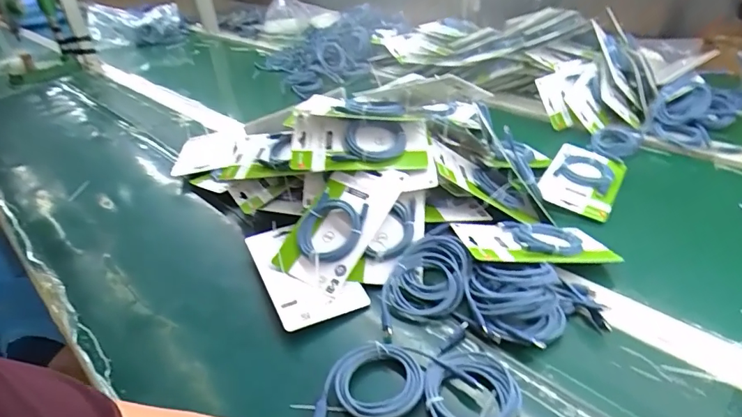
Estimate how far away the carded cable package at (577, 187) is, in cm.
70.5
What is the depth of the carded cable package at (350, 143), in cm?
61.7
